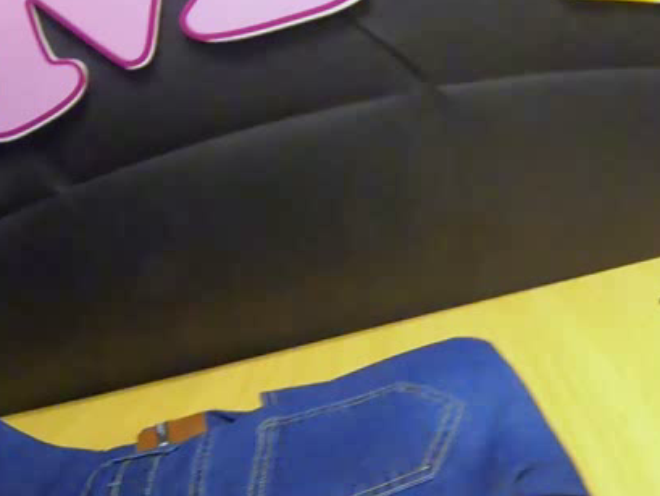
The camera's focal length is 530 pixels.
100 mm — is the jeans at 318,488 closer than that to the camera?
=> no
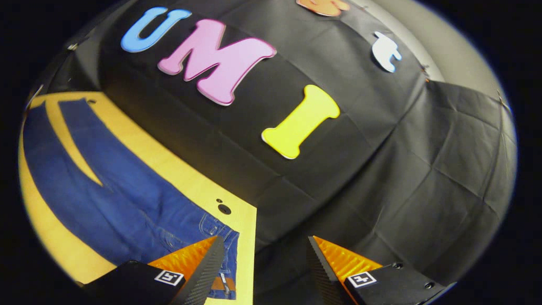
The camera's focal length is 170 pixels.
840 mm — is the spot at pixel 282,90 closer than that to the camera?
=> yes
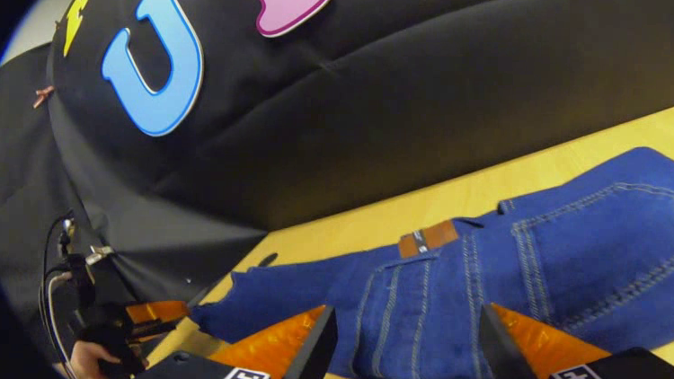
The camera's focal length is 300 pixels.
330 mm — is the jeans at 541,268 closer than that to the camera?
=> yes
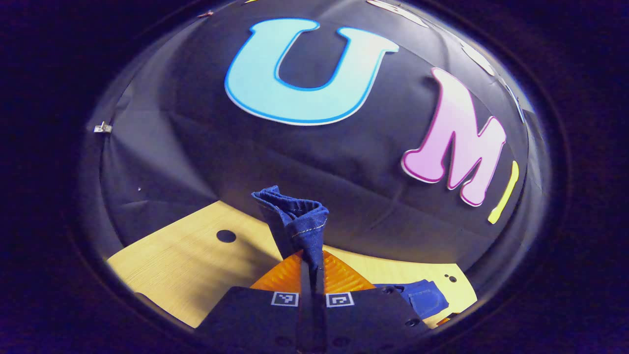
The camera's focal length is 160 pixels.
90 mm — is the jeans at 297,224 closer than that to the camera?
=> no
